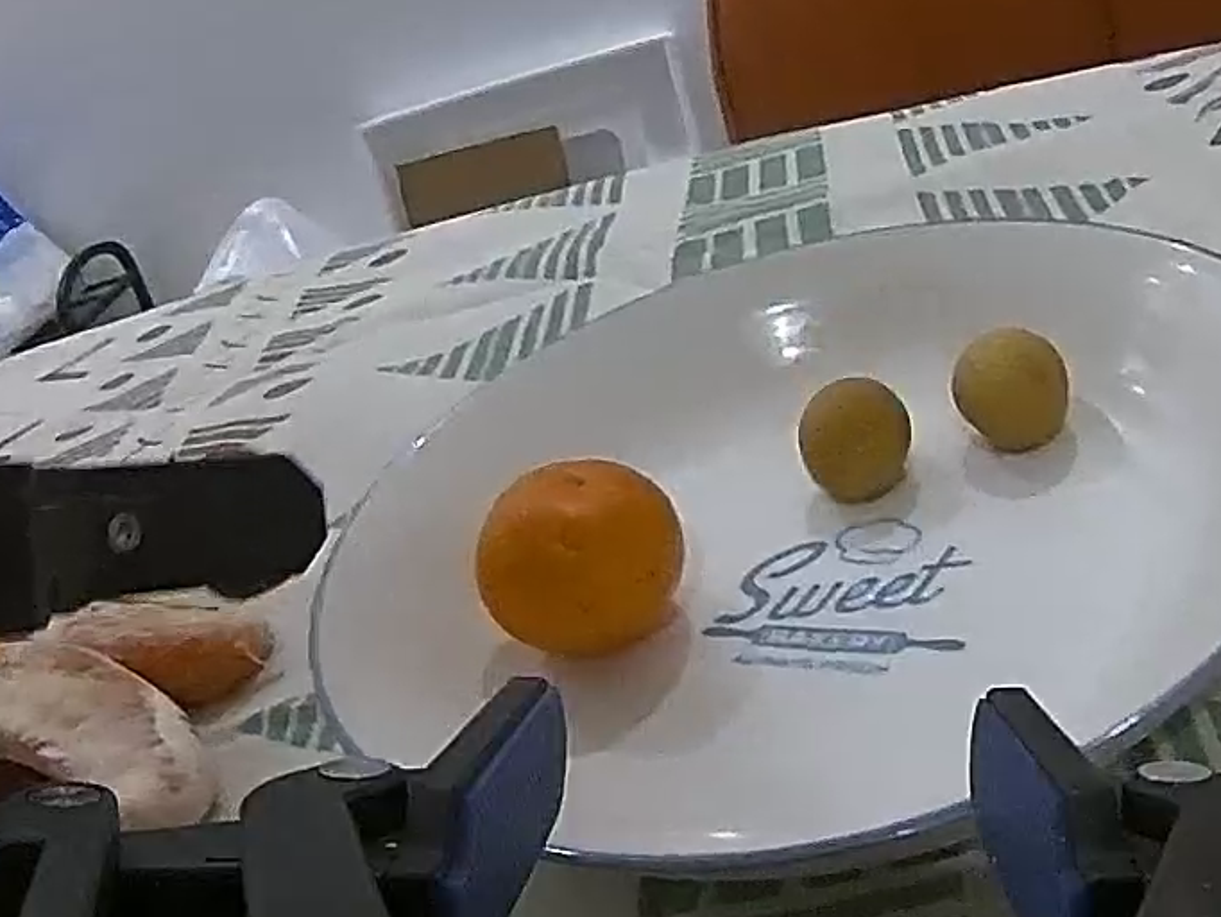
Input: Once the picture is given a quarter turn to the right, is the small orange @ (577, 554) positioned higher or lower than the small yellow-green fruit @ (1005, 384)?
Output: higher
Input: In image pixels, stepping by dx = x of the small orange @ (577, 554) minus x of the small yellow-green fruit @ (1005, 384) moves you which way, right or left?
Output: left
